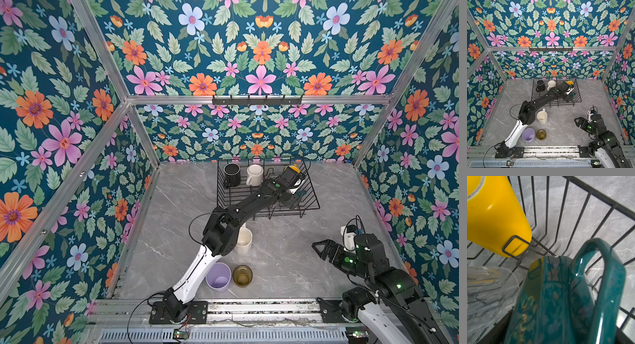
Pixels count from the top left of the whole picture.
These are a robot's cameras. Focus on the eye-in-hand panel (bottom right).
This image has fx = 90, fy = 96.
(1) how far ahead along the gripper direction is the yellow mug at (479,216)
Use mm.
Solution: 32 millimeters.
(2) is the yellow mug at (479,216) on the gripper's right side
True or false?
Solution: False.
